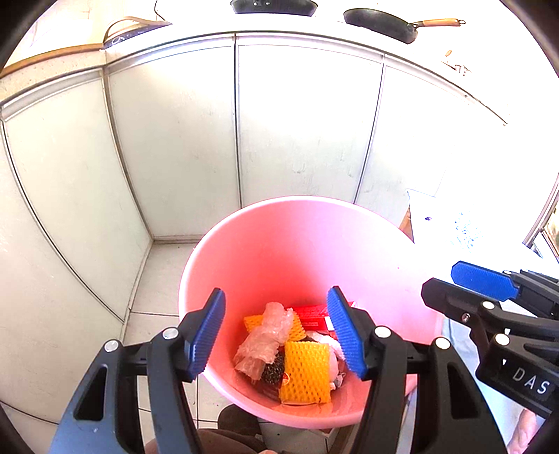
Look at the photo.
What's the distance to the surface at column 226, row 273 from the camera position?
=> 21.4 centimeters from the camera.
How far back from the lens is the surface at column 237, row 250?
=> That's 22.6 centimeters.
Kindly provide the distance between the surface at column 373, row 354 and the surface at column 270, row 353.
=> It comes to 17.2 centimeters.
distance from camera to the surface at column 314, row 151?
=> It's 58.6 centimeters away.
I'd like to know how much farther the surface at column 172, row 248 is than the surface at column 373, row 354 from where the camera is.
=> Depth difference is 72.0 centimeters.
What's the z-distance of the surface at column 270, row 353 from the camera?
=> Roughly 21.1 centimeters.
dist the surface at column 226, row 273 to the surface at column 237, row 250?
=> 2.7 centimeters
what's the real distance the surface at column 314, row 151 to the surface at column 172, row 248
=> Approximately 63.7 centimeters.
